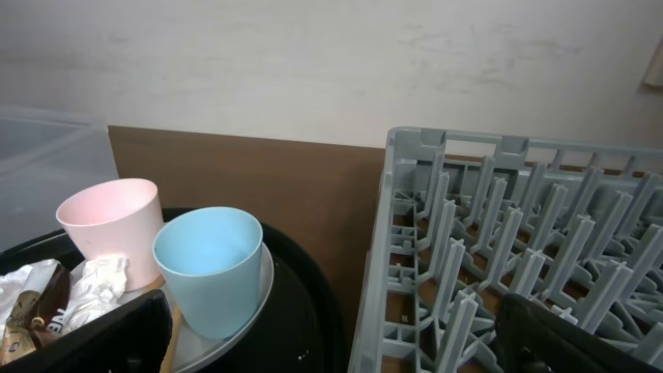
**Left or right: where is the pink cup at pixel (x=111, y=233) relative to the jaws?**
left

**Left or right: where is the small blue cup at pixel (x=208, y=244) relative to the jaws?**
left

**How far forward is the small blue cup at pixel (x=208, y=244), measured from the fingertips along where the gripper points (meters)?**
0.160 meters

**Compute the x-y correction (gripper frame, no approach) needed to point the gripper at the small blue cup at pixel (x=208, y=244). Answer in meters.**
0.100 meters left / 0.088 meters down

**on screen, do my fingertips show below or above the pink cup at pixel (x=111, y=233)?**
below

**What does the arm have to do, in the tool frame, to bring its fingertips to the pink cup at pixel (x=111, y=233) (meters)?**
0.173 meters left / 0.073 meters down / 0.152 meters forward

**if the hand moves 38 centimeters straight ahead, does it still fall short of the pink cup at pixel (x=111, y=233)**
no

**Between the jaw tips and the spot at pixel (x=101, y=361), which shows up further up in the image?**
the jaw tips

